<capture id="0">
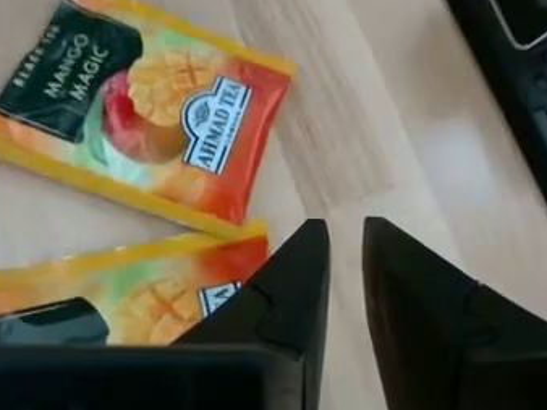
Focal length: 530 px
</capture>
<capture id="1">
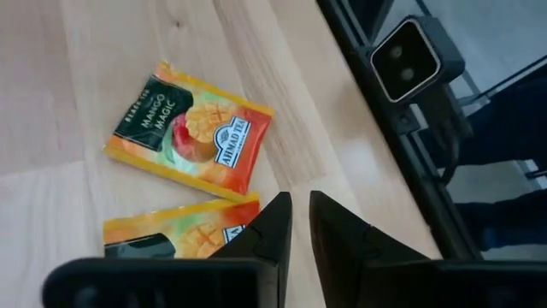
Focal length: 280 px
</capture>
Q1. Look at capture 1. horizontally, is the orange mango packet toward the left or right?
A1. left

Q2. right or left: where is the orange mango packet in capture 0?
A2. left

